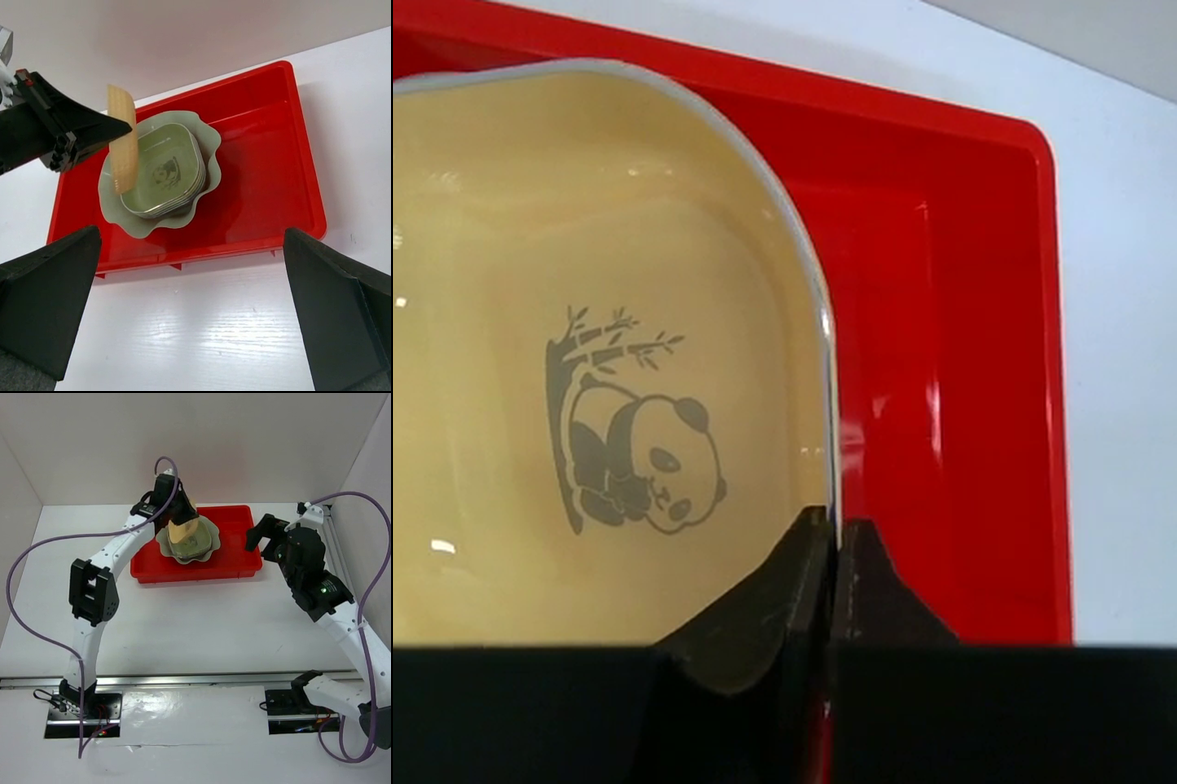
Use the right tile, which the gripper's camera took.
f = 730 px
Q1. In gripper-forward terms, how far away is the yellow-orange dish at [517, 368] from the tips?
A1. Around 4.2 cm forward.

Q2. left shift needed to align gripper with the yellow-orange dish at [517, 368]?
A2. yep

